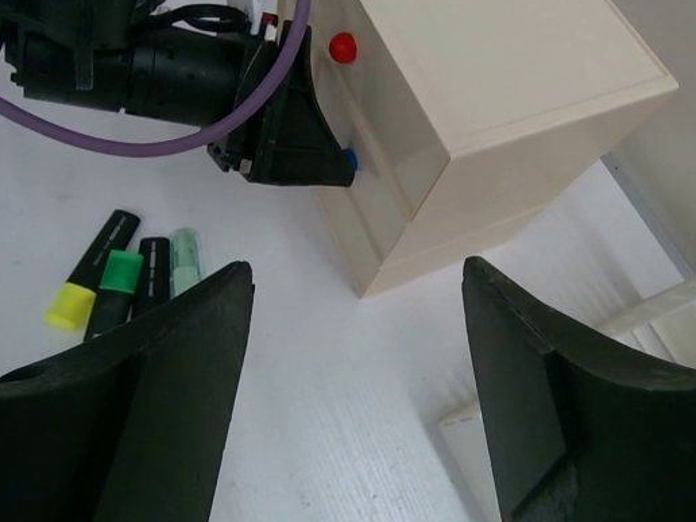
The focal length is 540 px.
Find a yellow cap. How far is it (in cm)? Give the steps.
Position in the image: (69, 313)
Opposite edges: (63, 329), (77, 286)
Apparent span = √((77 - 63)² + (329 - 286)²) = 45 px
Physical span ≈ 3.2 cm
Distance = focal length · physical span / apparent span = 540 · 3.2 / 45 = 38.4 cm
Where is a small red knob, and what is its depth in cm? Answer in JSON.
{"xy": [341, 49], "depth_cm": 32.9}
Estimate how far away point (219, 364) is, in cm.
11.7
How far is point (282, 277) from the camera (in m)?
0.465
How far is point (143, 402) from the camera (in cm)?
8.0
